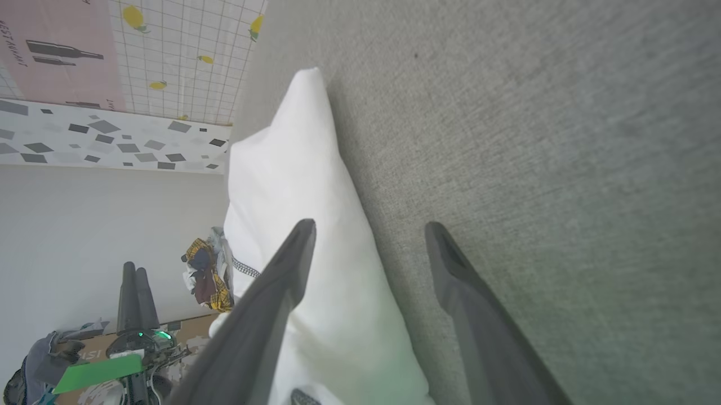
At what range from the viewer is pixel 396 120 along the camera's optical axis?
126mm

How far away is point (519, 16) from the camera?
0.268ft

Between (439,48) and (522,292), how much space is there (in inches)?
3.64

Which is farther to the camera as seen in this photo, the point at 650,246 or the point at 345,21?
the point at 345,21

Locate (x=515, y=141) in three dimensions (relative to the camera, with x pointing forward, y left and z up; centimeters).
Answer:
(8.6, -4.9, 1.9)

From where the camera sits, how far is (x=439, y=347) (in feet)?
0.39

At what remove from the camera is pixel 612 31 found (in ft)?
0.21

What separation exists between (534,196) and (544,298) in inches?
1.25

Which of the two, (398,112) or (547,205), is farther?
(398,112)

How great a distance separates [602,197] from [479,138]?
39 mm

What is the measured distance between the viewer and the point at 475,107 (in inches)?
3.76

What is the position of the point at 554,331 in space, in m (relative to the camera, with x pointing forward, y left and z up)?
(0.083, -0.059, -0.040)

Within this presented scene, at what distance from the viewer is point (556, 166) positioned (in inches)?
3.08

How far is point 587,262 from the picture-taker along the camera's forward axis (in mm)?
75

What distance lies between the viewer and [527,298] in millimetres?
88

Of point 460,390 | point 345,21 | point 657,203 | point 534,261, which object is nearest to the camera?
point 657,203

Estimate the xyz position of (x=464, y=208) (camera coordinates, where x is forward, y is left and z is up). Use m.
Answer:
(0.103, -0.039, -0.002)

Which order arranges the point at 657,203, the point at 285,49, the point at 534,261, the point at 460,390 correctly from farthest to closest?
the point at 285,49
the point at 460,390
the point at 534,261
the point at 657,203

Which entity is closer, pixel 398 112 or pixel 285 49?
pixel 398 112

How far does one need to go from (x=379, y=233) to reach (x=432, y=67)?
7.9 cm

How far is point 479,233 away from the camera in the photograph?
99 millimetres

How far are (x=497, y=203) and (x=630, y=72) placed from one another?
0.155 feet
